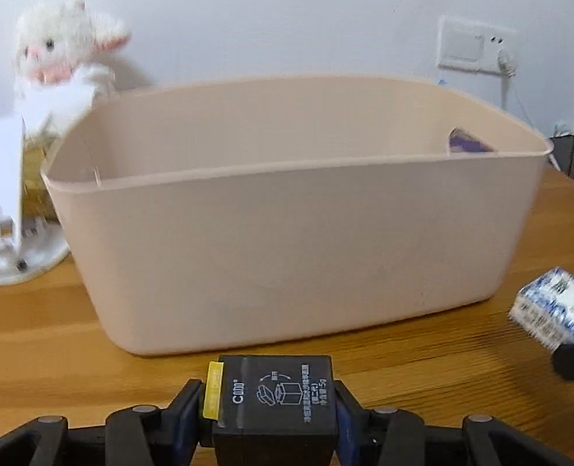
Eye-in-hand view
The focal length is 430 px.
How far does the camera sit from pixel <130, 463>, in millimetres? -> 71mm
Which one's further back, pixel <423, 62> or pixel <271, 161>? -> Pixel <423, 62>
Is pixel <131, 231> located more distant from the camera compared to pixel <5, 390>? -> No
What's the distance from my viewpoint to pixel <394, 382>, in millimetres? -> 228mm
Can you measure pixel <5, 390> to pixel <131, 231>, in millimetres? -> 146mm
Please report the distance between the lens and pixel <222, 129>. [millimetres] -> 365mm
